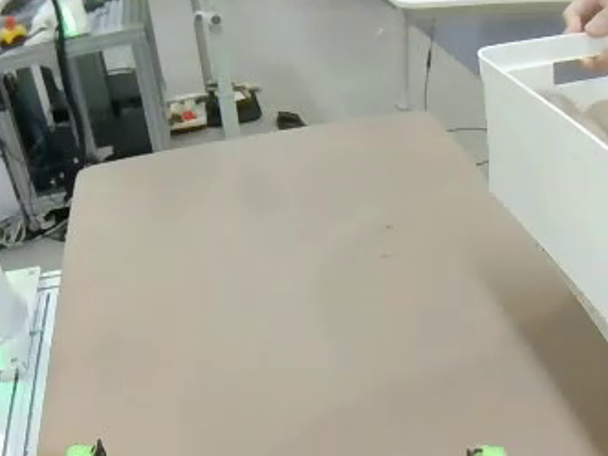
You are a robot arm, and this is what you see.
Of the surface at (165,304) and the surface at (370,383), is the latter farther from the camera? No
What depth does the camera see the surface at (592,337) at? The surface at (592,337) is at a depth of 66.4 centimeters.
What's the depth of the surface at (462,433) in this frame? The z-distance from the camera to the surface at (462,433) is 57.9 centimeters.
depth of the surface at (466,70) From the lens, the surface at (466,70) is about 356.7 centimeters away.
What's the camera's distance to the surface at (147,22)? The estimated depth of the surface at (147,22) from the camera is 229.4 centimeters.
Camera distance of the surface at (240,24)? The surface at (240,24) sits 447.8 centimeters from the camera.
